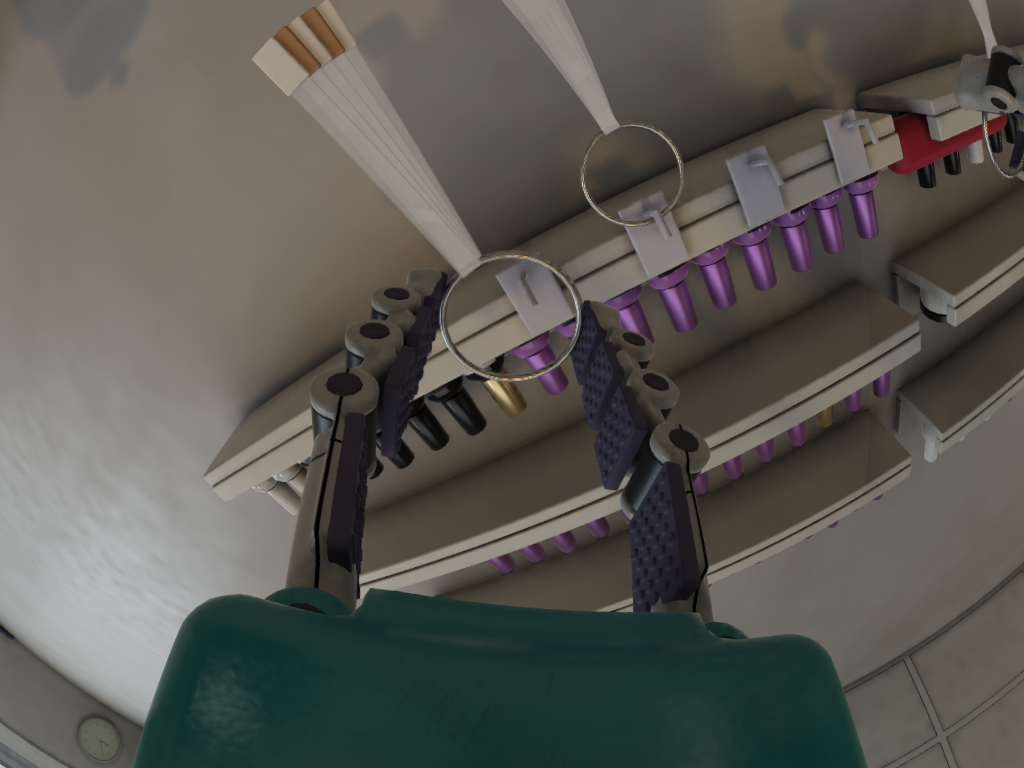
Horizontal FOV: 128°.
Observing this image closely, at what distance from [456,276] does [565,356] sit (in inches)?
1.90

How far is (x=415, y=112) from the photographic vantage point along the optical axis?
257mm

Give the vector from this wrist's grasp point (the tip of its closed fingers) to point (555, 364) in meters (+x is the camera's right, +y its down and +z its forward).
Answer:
(0.016, 0.008, 0.017)

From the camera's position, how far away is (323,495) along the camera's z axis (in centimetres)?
6.8

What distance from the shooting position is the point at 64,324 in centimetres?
31.7

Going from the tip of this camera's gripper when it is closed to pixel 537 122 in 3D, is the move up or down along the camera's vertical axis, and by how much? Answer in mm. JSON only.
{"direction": "up", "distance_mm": 155}

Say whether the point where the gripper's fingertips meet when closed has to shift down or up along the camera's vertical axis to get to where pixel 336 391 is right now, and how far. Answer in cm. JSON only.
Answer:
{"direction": "down", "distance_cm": 1.7}

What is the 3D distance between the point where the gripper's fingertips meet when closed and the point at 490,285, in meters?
0.123

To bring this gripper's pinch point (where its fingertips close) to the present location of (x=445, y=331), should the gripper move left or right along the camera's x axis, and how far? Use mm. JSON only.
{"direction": "left", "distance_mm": 23}

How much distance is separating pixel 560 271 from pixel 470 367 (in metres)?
0.048

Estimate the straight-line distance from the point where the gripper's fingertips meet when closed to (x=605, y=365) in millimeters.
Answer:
35

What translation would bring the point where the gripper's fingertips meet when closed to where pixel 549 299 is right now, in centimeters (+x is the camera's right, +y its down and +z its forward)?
(2.0, -2.9, 8.6)

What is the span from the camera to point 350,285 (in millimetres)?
319

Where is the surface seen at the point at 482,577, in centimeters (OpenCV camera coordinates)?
(-3.5, 22.7, 50.2)

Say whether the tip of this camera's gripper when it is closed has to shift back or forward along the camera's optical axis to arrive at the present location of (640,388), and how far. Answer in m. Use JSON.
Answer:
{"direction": "back", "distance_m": 0.033}

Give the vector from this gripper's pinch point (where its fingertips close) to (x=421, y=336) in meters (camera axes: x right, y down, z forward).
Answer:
(-0.023, 0.003, -0.030)

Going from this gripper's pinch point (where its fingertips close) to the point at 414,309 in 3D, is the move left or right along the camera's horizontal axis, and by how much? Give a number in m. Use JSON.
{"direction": "left", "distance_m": 0.028}

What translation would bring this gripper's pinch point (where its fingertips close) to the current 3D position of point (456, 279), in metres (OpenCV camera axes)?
(-0.018, -0.019, -0.002)

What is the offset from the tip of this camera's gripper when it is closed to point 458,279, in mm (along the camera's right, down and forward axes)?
(-17, -19, -2)
